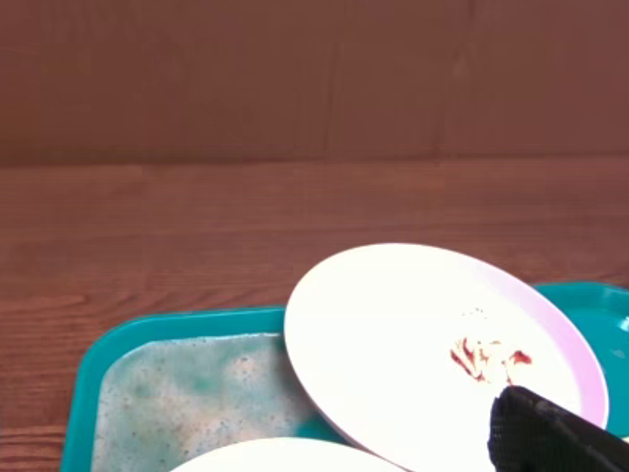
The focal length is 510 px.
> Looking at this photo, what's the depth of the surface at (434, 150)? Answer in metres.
The camera is 0.669 metres from the surface at (434, 150).
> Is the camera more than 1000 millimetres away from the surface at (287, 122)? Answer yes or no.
no
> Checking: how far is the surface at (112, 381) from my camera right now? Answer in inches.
That's 11.8 inches.
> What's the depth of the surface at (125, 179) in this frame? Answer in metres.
It's about 0.557 metres away.
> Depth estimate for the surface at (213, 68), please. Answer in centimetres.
55.7 centimetres.
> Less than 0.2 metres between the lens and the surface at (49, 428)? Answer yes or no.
no
